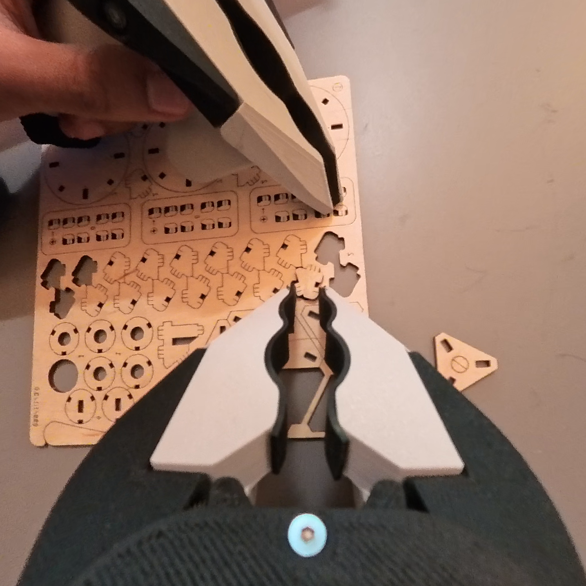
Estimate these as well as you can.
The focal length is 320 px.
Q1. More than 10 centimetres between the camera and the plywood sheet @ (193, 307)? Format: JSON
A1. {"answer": true}

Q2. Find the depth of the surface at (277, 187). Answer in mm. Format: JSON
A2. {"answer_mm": 172}

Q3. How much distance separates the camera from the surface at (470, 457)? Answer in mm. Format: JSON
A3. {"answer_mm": 61}

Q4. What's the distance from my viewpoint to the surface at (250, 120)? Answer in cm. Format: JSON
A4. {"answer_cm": 11.6}

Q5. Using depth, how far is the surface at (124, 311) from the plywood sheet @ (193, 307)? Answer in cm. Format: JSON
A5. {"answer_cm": 3.9}

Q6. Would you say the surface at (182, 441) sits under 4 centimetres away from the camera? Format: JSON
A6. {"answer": false}

